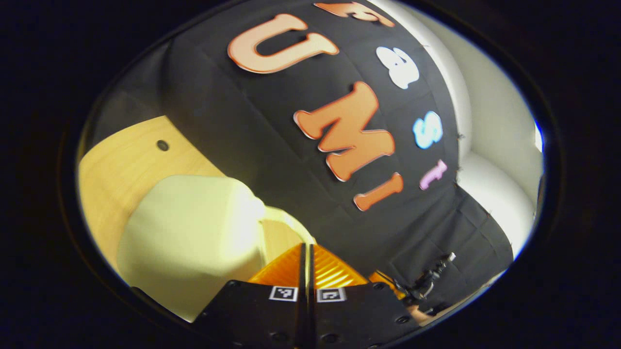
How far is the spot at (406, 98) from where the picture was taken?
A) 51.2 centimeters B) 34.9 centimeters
A
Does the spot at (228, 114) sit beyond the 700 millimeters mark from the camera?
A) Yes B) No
B
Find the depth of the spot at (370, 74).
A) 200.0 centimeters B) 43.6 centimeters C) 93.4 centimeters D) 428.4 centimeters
B
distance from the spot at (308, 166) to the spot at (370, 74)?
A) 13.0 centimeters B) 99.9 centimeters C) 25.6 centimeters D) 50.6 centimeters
D
